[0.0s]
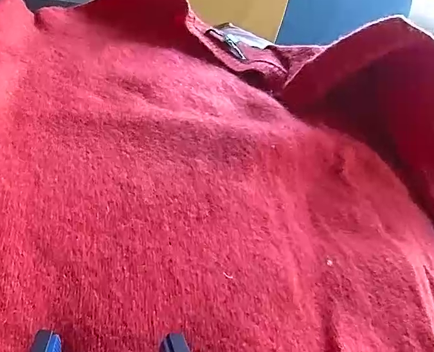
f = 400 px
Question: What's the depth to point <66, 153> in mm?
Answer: 165 millimeters.

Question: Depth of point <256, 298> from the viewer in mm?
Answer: 143 millimeters.

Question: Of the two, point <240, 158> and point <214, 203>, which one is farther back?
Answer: Point <240, 158>.

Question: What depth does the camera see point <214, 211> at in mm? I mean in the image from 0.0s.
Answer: 170 millimeters.

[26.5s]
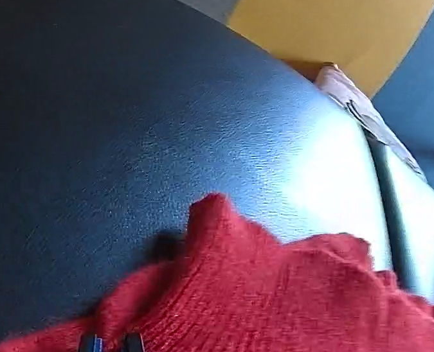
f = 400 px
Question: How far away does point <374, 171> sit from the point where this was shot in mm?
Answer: 331 millimeters.

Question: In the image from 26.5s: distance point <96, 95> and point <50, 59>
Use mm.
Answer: 37 millimeters.

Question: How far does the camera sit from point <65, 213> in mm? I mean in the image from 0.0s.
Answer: 141 millimeters.

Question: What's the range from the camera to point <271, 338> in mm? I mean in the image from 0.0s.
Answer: 132 millimeters.

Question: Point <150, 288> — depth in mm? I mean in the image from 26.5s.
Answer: 132 millimeters.

